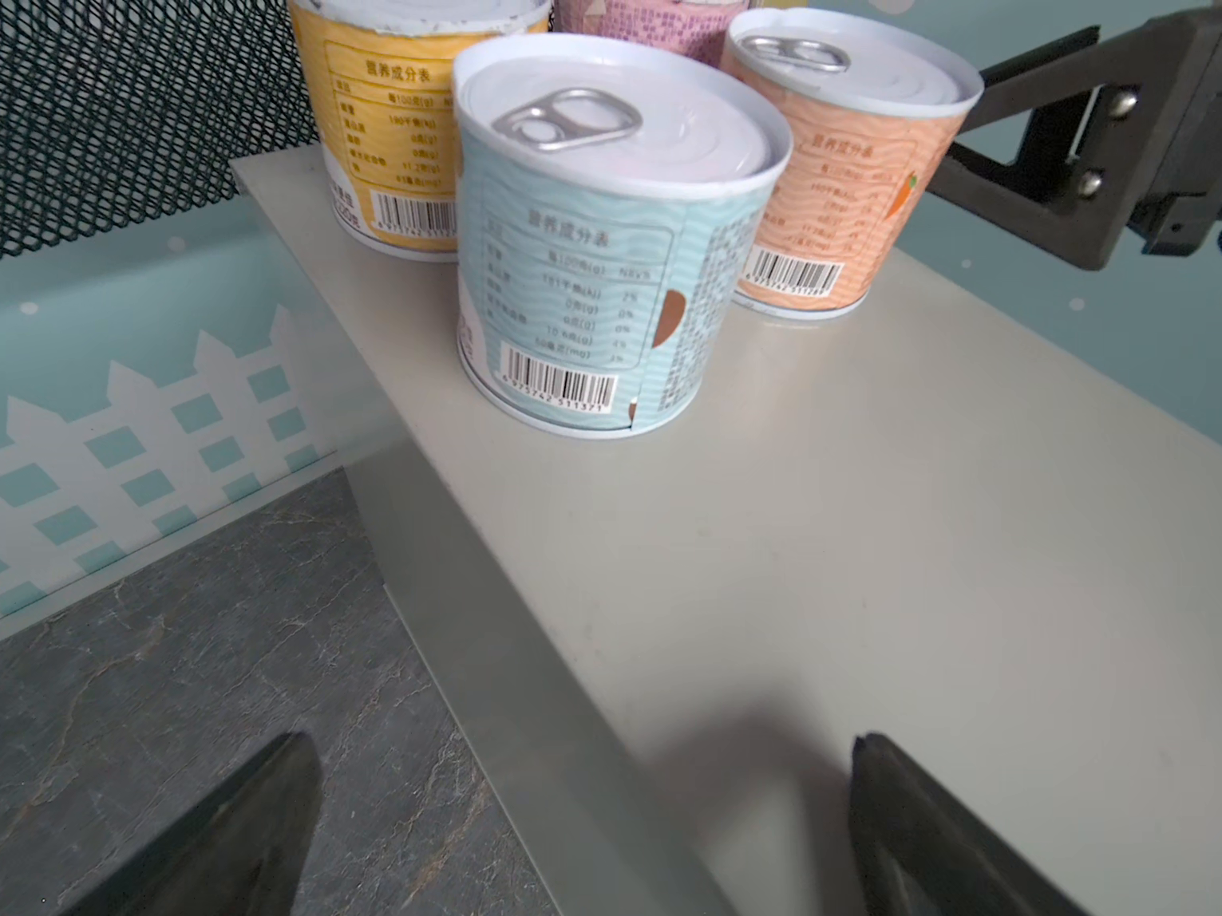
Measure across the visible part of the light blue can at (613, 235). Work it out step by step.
Real span ≈ 6.6 cm
Opposite edges: (458, 238), (754, 233)
Span in pixels = √((754 - 458)² + (238 - 233)²) = 296 px
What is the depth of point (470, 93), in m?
0.110
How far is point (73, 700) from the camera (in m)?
0.401
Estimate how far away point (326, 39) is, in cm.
13.8
